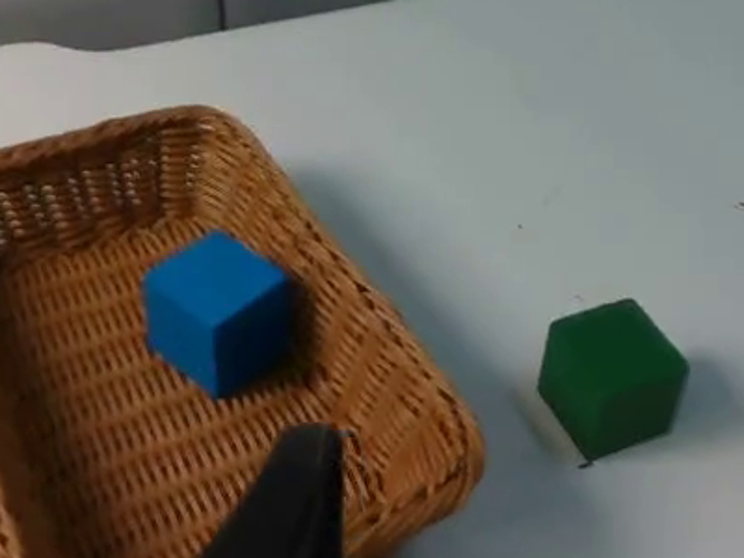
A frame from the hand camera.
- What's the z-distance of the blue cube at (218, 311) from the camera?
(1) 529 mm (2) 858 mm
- 1
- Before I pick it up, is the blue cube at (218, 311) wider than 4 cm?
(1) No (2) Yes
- 2
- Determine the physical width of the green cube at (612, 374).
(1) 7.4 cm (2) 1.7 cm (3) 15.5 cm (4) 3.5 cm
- 1
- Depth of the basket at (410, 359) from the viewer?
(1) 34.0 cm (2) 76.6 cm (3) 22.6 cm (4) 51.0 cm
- 4
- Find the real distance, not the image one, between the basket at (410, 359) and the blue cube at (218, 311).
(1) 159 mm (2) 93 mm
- 2
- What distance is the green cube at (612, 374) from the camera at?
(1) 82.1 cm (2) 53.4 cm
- 2
